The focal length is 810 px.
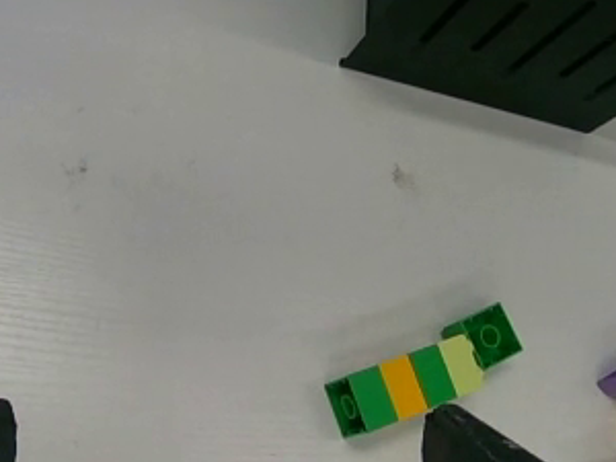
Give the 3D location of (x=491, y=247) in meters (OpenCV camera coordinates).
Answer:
(0.114, 0.011, 0.512)

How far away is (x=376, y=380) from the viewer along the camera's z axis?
41.6 cm

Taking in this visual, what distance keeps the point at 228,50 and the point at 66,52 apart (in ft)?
0.31

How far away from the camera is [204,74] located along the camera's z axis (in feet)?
1.55

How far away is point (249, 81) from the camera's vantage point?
48.3cm

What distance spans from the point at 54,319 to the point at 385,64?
0.25m

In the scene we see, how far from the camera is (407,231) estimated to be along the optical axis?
49.1 cm

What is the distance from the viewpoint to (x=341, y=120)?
49.9 centimetres

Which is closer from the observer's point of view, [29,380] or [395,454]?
[29,380]

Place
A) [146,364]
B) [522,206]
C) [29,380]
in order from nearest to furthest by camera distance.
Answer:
1. [29,380]
2. [146,364]
3. [522,206]

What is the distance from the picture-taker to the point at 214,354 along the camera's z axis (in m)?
0.42

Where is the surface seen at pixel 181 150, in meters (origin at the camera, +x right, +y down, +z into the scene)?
(-0.071, -0.044, 0.451)

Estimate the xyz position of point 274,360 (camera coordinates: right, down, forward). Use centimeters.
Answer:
(-1.8, 7.0, 43.1)

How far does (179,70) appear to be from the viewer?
1.533 ft

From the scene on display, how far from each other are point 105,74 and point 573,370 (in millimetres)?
332

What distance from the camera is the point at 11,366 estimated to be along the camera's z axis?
1.234 feet

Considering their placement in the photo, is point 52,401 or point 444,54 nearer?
point 52,401

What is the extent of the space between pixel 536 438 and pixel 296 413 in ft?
0.51

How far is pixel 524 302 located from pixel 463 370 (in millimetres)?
91

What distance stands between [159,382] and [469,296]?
7.84 inches

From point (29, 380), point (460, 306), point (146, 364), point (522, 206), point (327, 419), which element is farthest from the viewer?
point (522, 206)

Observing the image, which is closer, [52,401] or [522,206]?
[52,401]

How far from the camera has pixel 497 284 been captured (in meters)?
0.50
